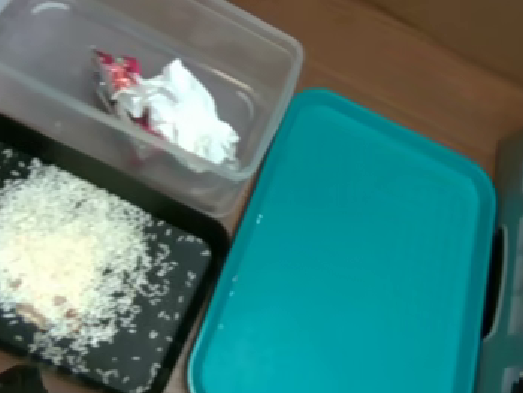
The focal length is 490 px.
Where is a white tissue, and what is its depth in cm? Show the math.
Pixel: (171, 97)
Opposite edges: (137, 80), (236, 135)
Size in pixels = √((236 − 137)² + (135 − 80)²) = 113 px
True size ≈ 12.3 cm
Distance from the camera = focal length × true size / size in pixels = 490 × 12.3 / 113 = 53.3 cm
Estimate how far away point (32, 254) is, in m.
0.45
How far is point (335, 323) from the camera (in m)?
0.52
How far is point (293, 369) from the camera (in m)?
0.49
